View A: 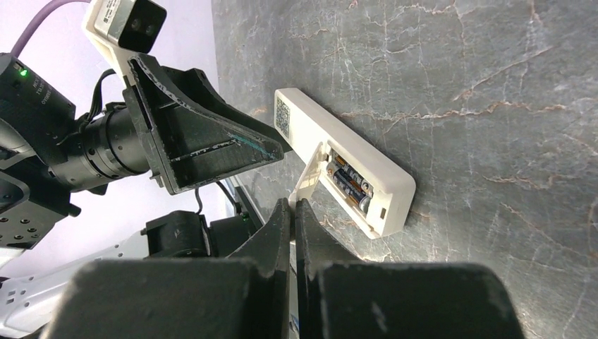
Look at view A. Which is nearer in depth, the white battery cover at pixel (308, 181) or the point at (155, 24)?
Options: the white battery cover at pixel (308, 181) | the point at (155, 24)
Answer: the white battery cover at pixel (308, 181)
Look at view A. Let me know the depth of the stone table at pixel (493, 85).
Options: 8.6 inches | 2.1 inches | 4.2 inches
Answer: 4.2 inches
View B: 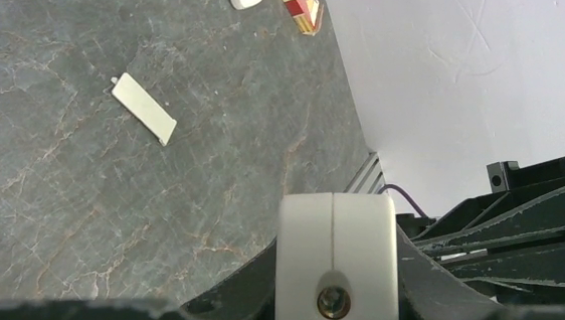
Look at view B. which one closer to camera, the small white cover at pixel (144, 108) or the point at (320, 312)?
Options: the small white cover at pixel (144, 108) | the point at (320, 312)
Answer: the point at (320, 312)
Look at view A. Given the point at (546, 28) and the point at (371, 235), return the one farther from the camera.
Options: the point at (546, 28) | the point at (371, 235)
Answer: the point at (371, 235)
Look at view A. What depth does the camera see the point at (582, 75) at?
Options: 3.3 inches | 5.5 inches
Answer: 3.3 inches
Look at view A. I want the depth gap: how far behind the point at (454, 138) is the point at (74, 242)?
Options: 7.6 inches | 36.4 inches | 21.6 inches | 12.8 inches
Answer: 21.6 inches
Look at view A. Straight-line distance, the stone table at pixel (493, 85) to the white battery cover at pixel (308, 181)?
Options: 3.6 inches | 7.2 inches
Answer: 3.6 inches
